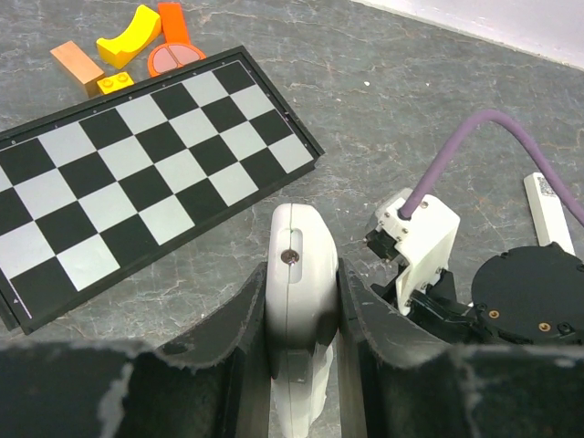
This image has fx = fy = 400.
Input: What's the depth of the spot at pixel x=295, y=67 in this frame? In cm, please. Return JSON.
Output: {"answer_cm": 50.3}
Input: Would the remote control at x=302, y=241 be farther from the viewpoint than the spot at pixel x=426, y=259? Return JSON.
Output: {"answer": false}
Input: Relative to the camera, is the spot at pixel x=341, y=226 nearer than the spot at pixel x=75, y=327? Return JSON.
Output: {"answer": false}
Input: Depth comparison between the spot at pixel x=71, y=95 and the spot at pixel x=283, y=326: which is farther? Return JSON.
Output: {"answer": "spot at pixel x=71, y=95"}
